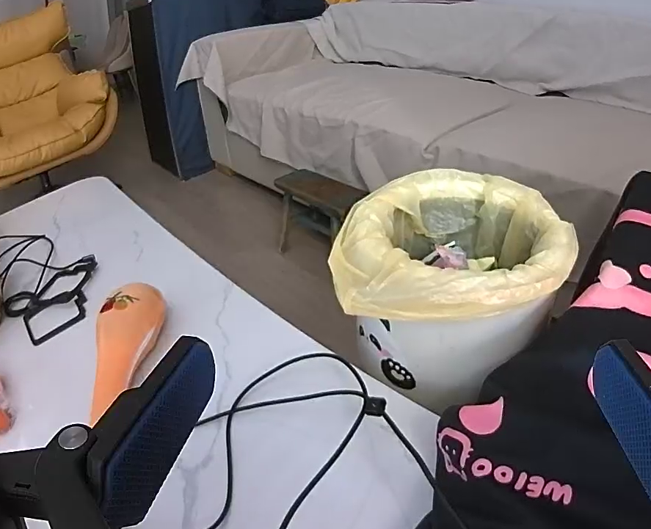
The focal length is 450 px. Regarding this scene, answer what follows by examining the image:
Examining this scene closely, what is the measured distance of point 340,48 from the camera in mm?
1893

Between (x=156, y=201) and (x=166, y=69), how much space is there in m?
0.579

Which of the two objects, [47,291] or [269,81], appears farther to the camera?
[269,81]

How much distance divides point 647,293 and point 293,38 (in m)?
1.877

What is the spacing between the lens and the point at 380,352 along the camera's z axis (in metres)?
0.487

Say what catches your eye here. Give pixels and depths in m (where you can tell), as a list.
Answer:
- white marble-topped table (225,299): 0.606 m
- yellow bag liner (453,255)

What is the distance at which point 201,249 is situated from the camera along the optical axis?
151.4cm

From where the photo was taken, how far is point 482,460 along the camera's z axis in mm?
278

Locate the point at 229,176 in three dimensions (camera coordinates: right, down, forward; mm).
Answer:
(-444, -388, 1997)

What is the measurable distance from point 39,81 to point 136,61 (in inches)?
20.67

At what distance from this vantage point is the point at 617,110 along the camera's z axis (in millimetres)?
1053

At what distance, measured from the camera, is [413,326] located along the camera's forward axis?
421mm

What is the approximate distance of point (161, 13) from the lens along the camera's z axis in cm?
163.9

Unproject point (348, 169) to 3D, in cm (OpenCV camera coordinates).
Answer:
(6.5, -26.8, 126.5)

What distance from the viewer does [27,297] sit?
63.5 cm

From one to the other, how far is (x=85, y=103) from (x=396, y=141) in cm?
135.6

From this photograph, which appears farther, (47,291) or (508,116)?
(508,116)

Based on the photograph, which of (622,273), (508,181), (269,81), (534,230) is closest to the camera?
(622,273)
